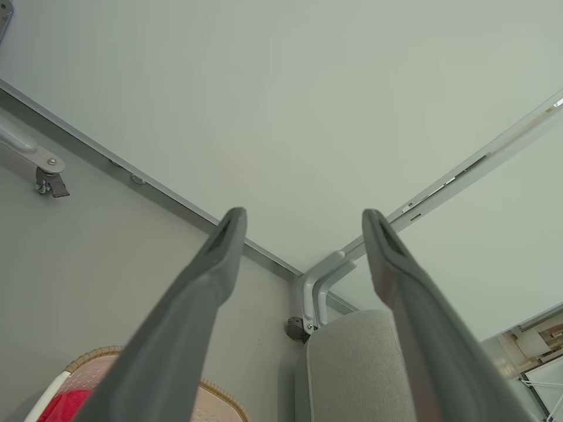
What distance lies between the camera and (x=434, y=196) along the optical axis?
0.804 meters

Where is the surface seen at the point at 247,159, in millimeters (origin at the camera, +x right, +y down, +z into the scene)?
(-82, -127, 711)

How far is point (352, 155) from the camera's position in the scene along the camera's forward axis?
715 mm

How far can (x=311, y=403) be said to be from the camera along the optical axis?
0.605 m

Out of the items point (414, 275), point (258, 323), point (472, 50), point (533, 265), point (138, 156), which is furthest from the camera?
point (533, 265)

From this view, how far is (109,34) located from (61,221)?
379 mm

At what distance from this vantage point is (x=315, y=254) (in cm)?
92.2

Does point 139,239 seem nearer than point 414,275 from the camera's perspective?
No

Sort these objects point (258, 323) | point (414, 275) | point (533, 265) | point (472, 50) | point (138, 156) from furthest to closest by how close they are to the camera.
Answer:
point (533, 265) > point (258, 323) > point (138, 156) > point (472, 50) > point (414, 275)

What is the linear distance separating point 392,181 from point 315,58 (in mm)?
381

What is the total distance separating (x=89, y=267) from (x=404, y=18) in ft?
2.597

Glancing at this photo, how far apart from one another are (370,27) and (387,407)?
0.712m

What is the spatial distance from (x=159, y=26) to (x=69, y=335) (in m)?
0.573

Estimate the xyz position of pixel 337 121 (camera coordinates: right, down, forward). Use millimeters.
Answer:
(132, -211, 661)

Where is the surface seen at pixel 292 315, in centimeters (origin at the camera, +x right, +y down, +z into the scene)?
(3.6, 33.1, 91.6)

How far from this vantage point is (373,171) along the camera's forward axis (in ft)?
2.445

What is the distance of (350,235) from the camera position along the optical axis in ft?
2.891

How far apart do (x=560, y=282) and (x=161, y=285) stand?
144.5 cm

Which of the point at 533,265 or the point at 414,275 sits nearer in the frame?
the point at 414,275

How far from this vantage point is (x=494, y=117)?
0.665 m

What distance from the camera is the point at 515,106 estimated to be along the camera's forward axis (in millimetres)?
648

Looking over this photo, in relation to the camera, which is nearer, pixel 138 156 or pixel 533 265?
pixel 138 156

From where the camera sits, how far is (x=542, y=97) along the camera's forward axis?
0.633 metres
